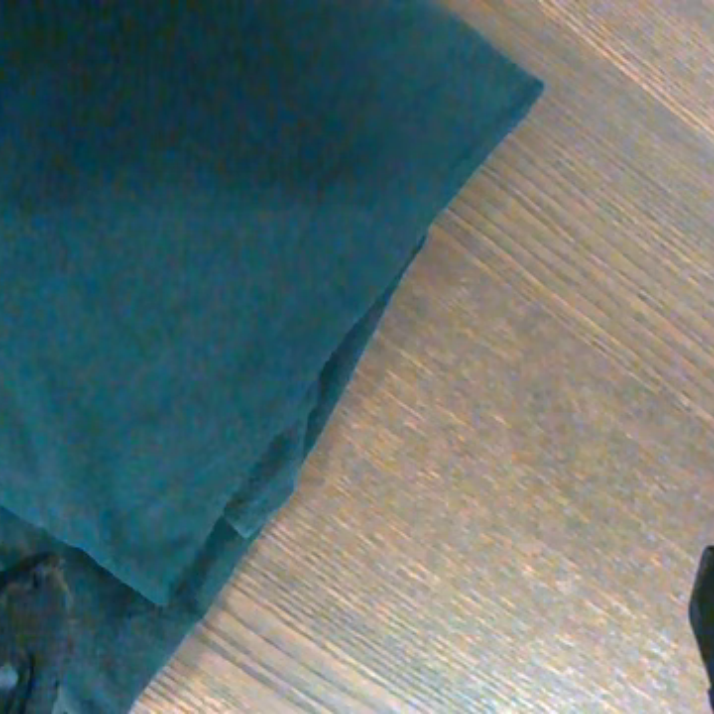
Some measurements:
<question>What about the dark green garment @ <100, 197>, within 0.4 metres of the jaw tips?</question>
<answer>yes</answer>
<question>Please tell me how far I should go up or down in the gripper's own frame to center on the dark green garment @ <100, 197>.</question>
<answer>up: 0.026 metres</answer>
